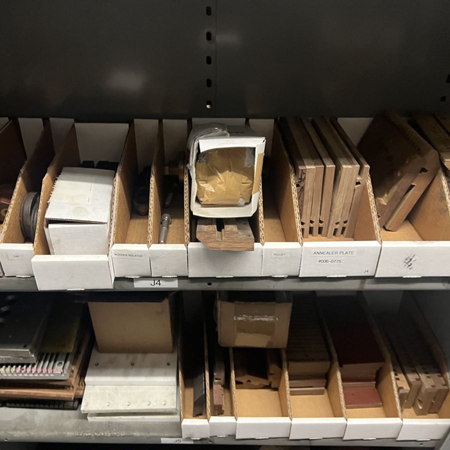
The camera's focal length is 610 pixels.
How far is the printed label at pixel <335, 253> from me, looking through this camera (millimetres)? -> The estimated depth of the printed label at pixel <335, 253> from the camera is 846 mm.
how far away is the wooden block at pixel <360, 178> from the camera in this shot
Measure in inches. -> The camera is separated from the wooden block at pixel <360, 178> by 35.4 in.
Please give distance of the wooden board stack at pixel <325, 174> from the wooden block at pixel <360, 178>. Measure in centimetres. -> Between the wooden board stack at pixel <325, 174> and the wooden block at pixel <360, 178>, the distance is 5.2 cm.
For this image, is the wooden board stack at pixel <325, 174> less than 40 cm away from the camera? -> No.
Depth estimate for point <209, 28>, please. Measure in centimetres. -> In this image, the depth of point <209, 28> is roughly 97.6 cm.
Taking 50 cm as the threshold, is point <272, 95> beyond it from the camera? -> Yes.
